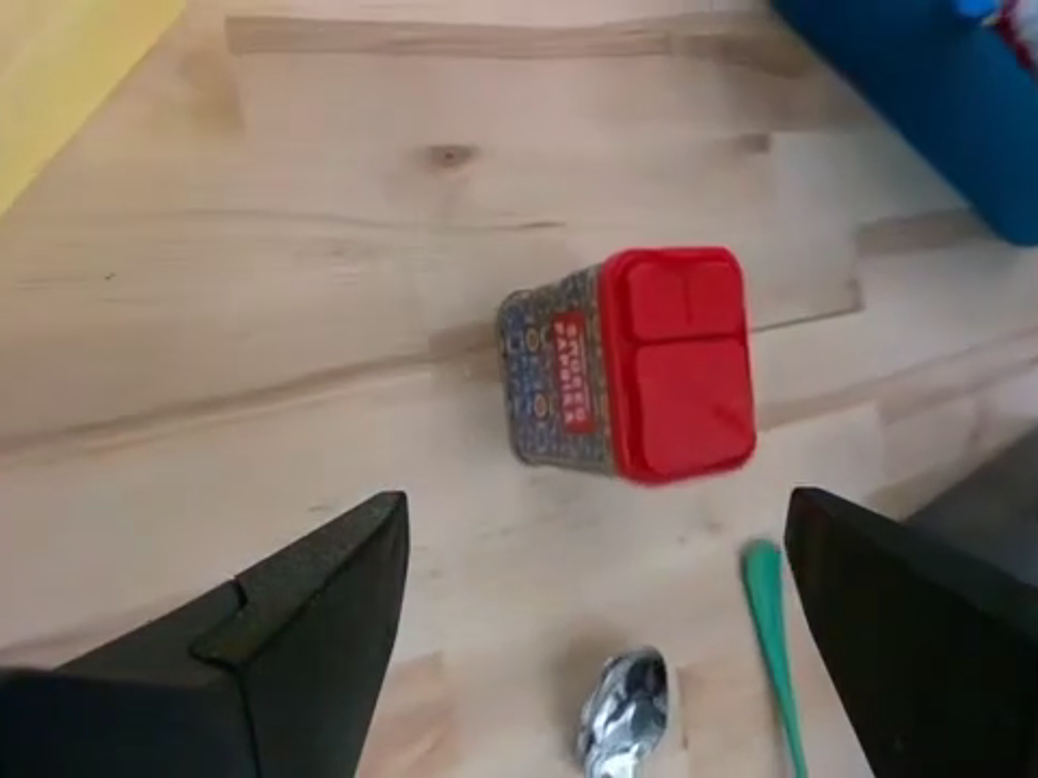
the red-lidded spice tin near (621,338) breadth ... 6.1 cm
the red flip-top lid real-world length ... 6.3 cm
